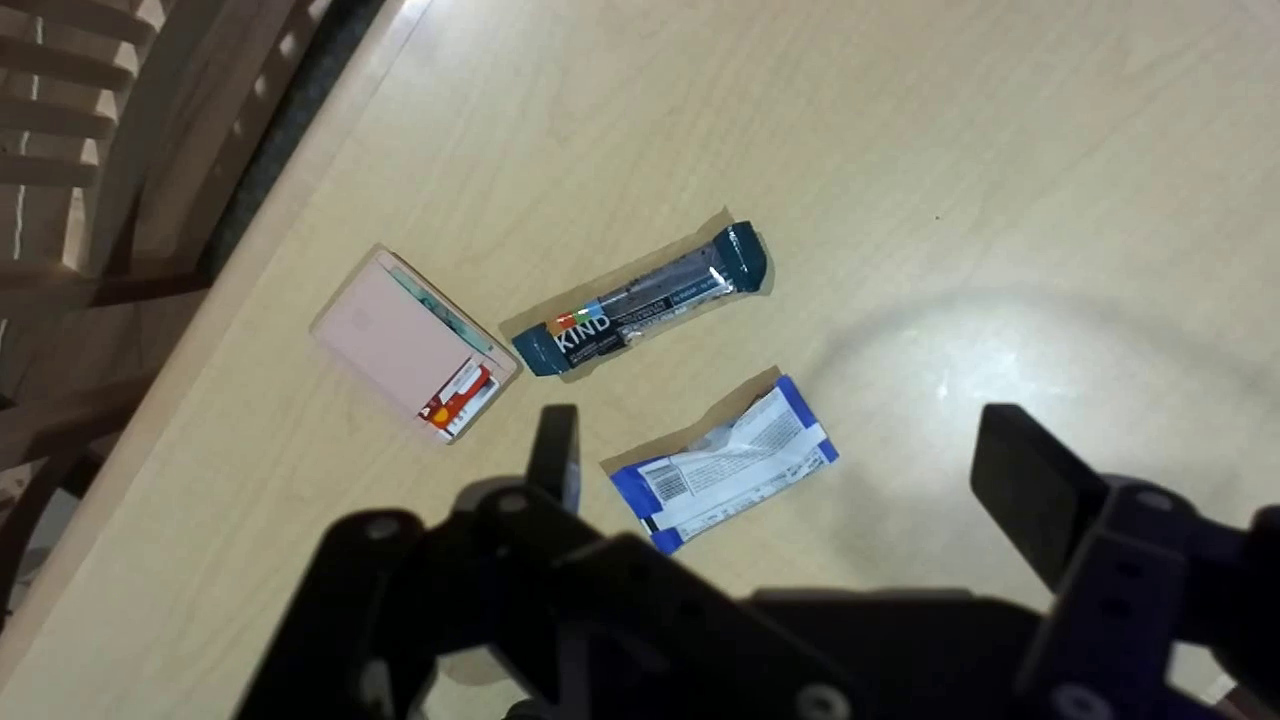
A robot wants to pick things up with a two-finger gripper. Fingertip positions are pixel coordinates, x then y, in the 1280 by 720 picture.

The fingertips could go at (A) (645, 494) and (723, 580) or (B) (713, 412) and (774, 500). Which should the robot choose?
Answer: B

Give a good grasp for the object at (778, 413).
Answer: [[696, 421], [755, 515]]

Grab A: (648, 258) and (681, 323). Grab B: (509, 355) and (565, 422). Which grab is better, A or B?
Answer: A

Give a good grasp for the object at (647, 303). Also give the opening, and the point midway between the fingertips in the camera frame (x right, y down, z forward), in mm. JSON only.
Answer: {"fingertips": [[621, 264], [662, 343]], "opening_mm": 56, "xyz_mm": [-1, -36, 465]}

